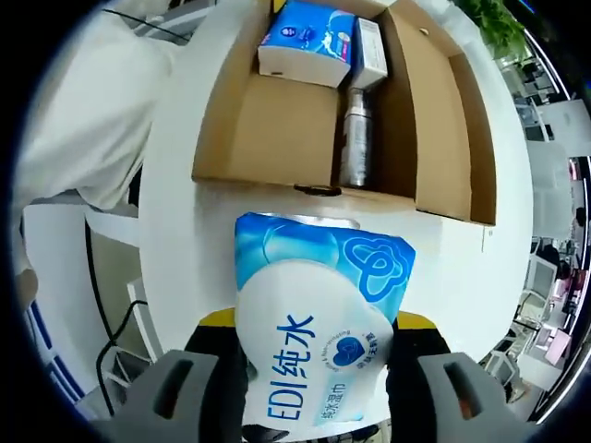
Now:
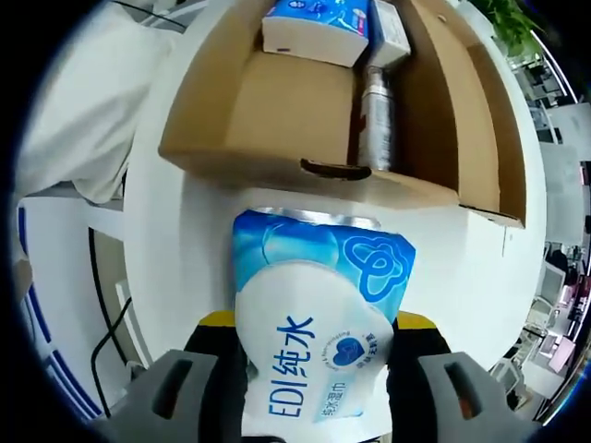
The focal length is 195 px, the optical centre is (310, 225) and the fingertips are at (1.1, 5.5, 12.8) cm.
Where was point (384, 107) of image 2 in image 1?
[363, 127]
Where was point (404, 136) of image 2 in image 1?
[380, 150]
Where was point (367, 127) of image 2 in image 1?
[347, 145]
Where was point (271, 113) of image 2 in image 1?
[268, 135]
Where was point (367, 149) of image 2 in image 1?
[347, 164]
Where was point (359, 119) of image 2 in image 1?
[342, 136]
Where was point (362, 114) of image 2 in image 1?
[344, 133]
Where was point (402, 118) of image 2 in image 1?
[378, 135]
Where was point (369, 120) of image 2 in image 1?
[349, 139]
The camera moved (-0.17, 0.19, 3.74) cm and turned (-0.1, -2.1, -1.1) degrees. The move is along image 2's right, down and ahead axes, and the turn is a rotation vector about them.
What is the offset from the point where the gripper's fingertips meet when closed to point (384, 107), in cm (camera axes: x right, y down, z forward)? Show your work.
Same point in image 1: (363, 127)
Lens distortion: too large to triangulate
Estimated depth ≈ 13.4 cm
Right of the camera ≈ 6.2 cm
Down from the camera ≈ -10.0 cm
Offset = (right, down, depth) − fingertips = (6.2, -10.0, 13.4) − (1.1, 5.5, 12.8) = (5.1, -15.5, 0.6) cm
Between the fingers? no
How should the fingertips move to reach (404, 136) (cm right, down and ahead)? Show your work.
Same point in image 1: (380, 150)
Lens distortion: too large to triangulate
Estimated depth ≈ 13.6 cm
Right of the camera ≈ 7.8 cm
Down from the camera ≈ -7.4 cm
Offset = (right, down, depth) − fingertips = (7.8, -7.4, 13.6) − (1.1, 5.5, 12.8) = (6.7, -12.9, 0.8) cm
Between the fingers? no
